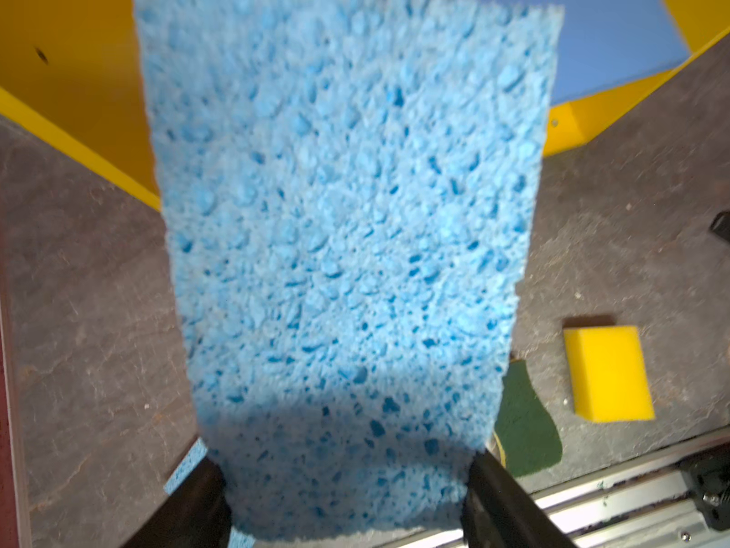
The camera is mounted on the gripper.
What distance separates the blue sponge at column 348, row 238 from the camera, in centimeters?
6.0 cm

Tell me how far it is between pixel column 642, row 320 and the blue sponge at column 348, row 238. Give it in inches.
19.9 in

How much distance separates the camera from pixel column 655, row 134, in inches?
18.0 in

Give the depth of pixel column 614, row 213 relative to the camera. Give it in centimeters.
43.6 cm

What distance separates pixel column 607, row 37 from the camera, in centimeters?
30.8 cm

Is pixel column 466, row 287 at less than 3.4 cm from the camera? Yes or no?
No

